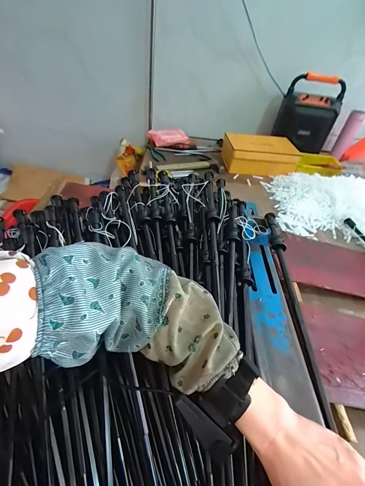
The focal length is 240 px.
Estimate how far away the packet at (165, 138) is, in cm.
111.1
